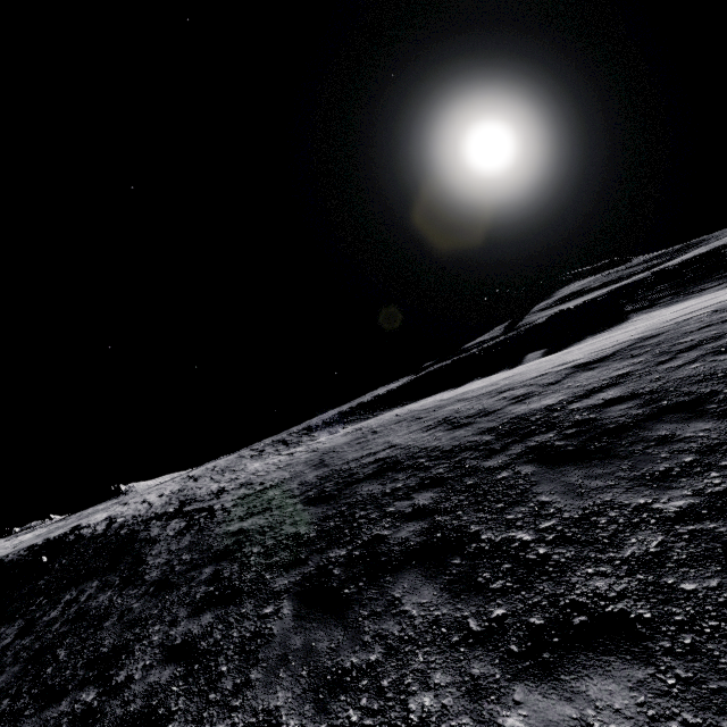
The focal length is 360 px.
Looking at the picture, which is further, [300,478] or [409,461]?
[300,478]

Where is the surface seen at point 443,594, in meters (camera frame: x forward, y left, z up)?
(3.98, -0.88, -2.53)

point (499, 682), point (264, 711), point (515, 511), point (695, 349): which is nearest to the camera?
point (499, 682)

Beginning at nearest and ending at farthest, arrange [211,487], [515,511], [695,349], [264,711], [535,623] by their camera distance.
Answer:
[535,623] < [264,711] < [515,511] < [695,349] < [211,487]

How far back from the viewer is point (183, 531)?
12.4 metres

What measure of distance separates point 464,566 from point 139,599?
26.2 feet

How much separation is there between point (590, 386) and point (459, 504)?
4.56 meters

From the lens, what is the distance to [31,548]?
66.6ft

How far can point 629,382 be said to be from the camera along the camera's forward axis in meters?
7.18

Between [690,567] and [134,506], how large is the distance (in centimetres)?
2531

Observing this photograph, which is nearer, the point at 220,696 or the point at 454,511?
the point at 220,696

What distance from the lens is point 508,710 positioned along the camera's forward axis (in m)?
2.59

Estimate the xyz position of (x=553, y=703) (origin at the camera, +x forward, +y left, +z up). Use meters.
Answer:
(2.49, -1.30, -2.33)

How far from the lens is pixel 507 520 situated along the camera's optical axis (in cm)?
470

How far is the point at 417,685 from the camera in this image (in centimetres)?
311

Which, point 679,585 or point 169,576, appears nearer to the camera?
point 679,585

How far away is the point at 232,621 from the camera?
549 cm

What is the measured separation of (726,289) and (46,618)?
96.7 feet

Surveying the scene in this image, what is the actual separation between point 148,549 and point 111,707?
837 centimetres

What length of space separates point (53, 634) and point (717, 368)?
48.0ft

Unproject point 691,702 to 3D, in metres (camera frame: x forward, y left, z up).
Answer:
(2.16, -1.95, -2.01)

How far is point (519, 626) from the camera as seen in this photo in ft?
10.4

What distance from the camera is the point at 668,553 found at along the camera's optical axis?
124 inches
